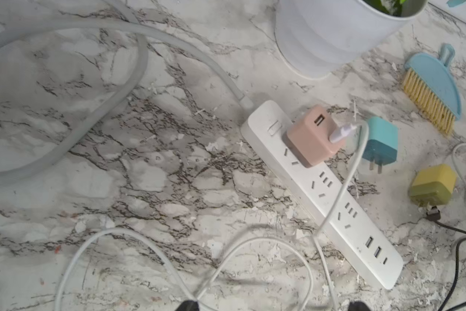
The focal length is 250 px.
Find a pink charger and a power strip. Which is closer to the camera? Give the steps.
Pink charger: pixel (313, 136), depth ~ 20.7 cm
Power strip: pixel (323, 194), depth ~ 25.2 cm
Comparison: 20.7 < 25.2
Closer: pink charger
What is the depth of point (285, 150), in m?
0.245
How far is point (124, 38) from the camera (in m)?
0.235
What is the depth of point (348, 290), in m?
0.271
